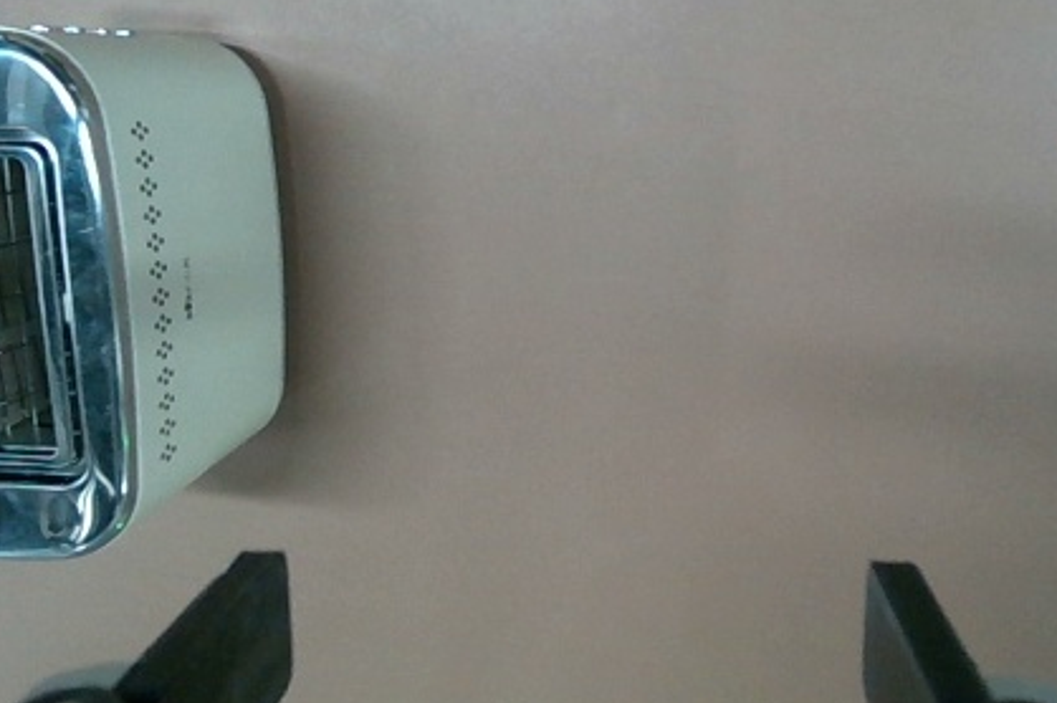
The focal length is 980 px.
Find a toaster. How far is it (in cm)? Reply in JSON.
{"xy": [89, 170], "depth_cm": 42.5}
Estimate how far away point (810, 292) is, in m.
0.58
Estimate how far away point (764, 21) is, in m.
0.56
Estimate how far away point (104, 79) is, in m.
0.44
